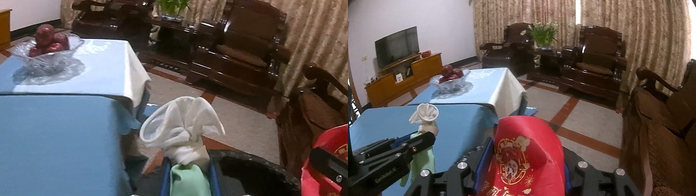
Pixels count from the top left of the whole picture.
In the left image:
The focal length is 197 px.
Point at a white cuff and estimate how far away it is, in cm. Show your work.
Position in the image: (181, 124)
Endpoints: (167, 157), (202, 98)
Span in the image = √((202 − 167)² + (157 − 98)²) = 69 px
Actual span ≈ 4.3 cm
Depth = focal length × actual span / span in the image = 197 × 4.3 / 69 = 12.3 cm
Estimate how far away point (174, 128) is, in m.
0.12
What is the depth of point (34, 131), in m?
0.31
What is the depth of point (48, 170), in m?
0.26
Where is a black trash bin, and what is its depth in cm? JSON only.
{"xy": [265, 171], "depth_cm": 34.9}
